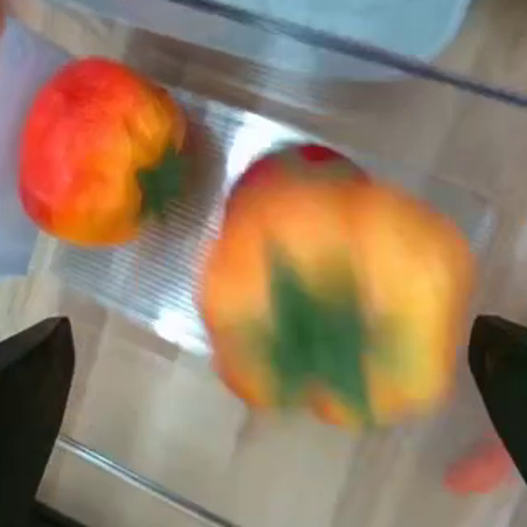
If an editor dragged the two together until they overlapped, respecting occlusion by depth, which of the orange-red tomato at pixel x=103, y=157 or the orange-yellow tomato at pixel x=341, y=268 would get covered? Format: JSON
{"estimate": "the orange-red tomato"}
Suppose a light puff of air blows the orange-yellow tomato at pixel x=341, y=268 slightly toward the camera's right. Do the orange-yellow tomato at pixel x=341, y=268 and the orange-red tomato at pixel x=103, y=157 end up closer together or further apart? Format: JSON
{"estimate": "further apart"}
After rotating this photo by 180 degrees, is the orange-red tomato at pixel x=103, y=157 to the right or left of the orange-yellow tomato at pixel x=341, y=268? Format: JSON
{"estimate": "right"}
